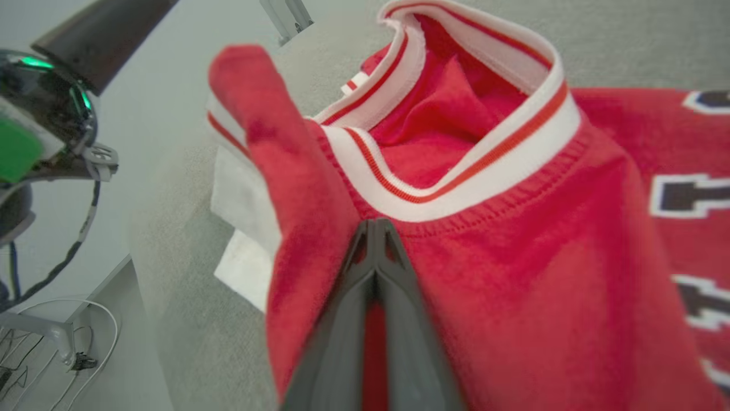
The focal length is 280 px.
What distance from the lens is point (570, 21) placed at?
19.7 cm

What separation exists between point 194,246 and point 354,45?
0.884 feet

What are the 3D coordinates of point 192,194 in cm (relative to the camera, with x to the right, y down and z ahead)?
(-16.9, -1.0, 27.6)

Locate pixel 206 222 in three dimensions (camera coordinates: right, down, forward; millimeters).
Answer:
(-133, 15, 236)

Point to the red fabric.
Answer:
(512, 256)

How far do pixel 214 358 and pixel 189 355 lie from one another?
25 millimetres

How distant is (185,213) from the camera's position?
26.3 cm

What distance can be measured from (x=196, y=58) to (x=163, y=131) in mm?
278

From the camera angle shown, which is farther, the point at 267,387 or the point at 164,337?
the point at 164,337

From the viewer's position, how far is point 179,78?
87.7cm

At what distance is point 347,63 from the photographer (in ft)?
0.958

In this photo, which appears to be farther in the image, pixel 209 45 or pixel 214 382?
pixel 209 45

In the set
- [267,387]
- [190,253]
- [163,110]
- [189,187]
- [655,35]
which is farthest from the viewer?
[163,110]

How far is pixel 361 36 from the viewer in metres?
0.330

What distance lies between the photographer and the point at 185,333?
182 mm

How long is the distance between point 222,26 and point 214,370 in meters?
1.103

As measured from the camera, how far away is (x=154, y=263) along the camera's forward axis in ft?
0.799

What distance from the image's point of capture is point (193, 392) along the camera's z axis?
0.154 meters
